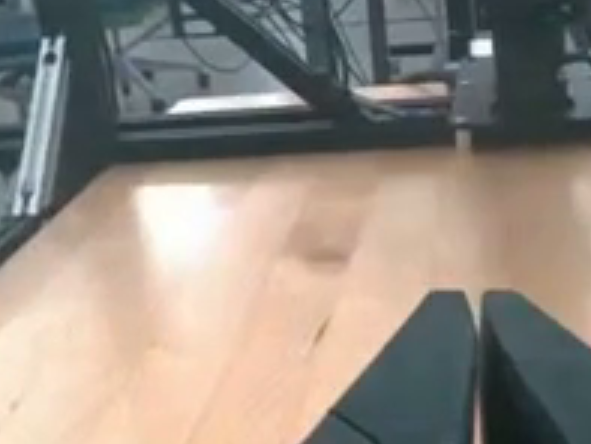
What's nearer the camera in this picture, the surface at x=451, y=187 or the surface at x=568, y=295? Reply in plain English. Of the surface at x=451, y=187 and the surface at x=568, y=295, the shallower in depth is the surface at x=568, y=295.
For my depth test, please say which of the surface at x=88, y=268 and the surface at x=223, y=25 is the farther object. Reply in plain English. Of the surface at x=88, y=268 and the surface at x=223, y=25, the more remote from the camera is the surface at x=223, y=25.
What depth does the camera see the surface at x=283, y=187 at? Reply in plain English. From the lens, the surface at x=283, y=187 is about 720 mm away.
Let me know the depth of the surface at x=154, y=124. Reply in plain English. The surface at x=154, y=124 has a depth from the camera of 847 mm.
